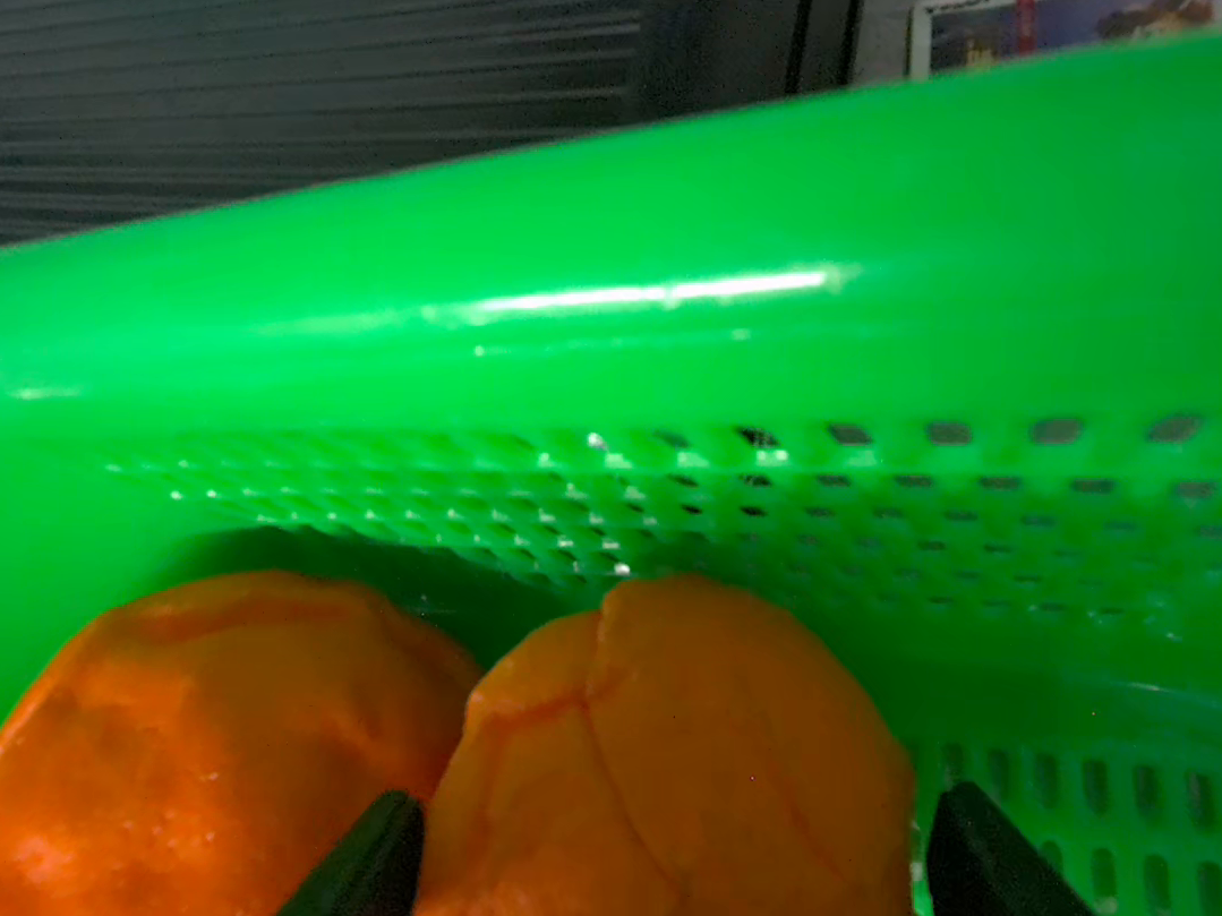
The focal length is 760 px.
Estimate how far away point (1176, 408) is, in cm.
5.3
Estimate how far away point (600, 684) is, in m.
0.084
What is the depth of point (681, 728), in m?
0.081
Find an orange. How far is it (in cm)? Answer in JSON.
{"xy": [665, 874], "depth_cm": 7.3}
